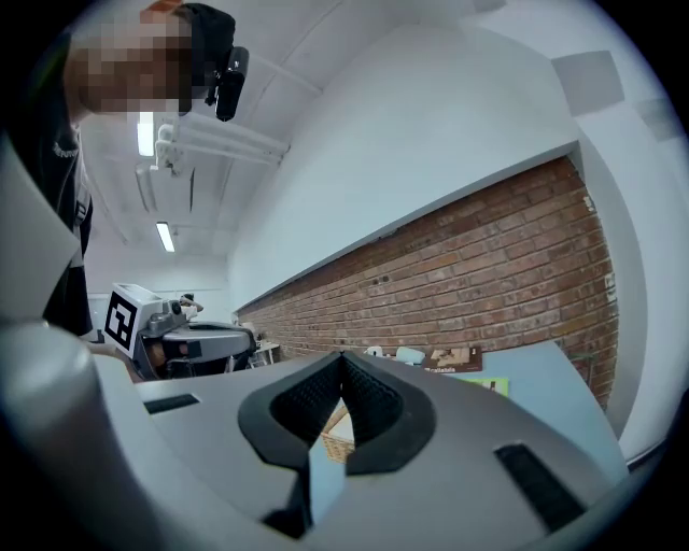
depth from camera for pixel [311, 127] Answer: about 118.0 centimetres
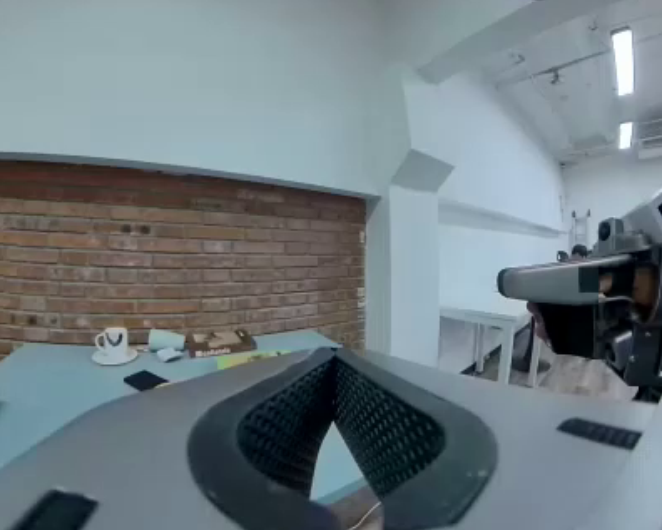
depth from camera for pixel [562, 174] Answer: about 405.2 centimetres
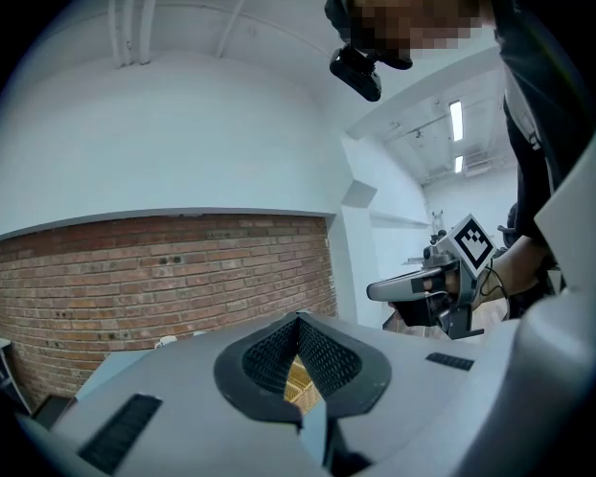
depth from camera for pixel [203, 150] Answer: about 63.0 centimetres
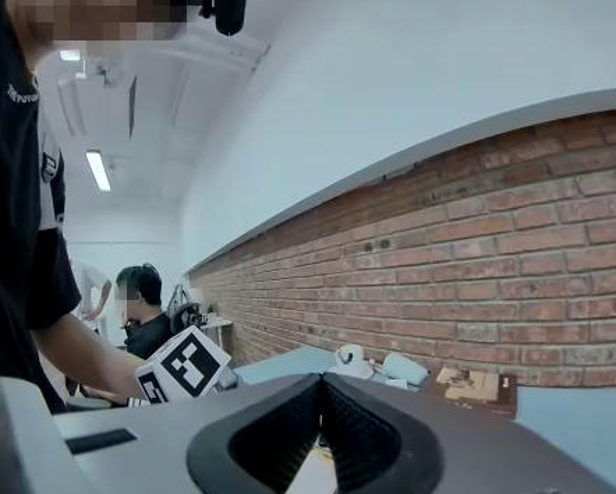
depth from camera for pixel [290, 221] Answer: about 116.9 centimetres
